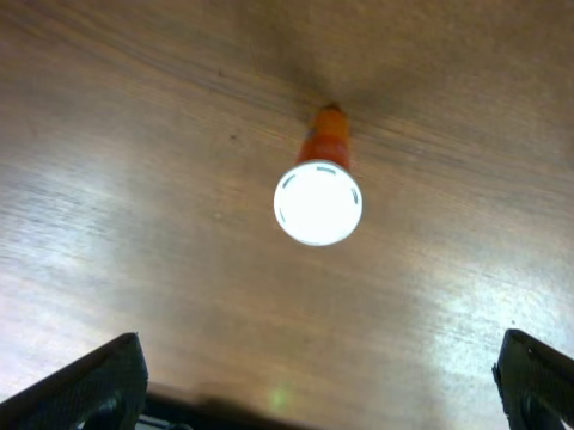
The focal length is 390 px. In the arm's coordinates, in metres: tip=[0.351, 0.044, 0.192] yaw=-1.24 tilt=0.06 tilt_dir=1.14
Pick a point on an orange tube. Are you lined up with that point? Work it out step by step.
Orange tube: at (328, 145)
Going straight down, the gripper lands at: (330, 234)
Error right in the image ≈ -0.003 m
Error up in the image ≈ 0.026 m
Image right, in the arm's axes = (cos(yaw), sin(yaw)) = (cos(-1.24), sin(-1.24)) = (0.325, -0.946)
Image up, in the arm's axes = (-sin(yaw), cos(yaw)) = (0.946, 0.325)
Move = error right × image right + error up × image up = -0.003 × (0.325, -0.946) + 0.026 × (0.946, 0.325) = (0.024, 0.011) m
New position = tip + move = (0.351, 0.044) + (0.024, 0.011) = (0.375, 0.055) m
Distance to move = √(0.024² + 0.011²) = 0.026 m
Lined up (within 0.02 m)? 0.026 ≥ 0.02, so no
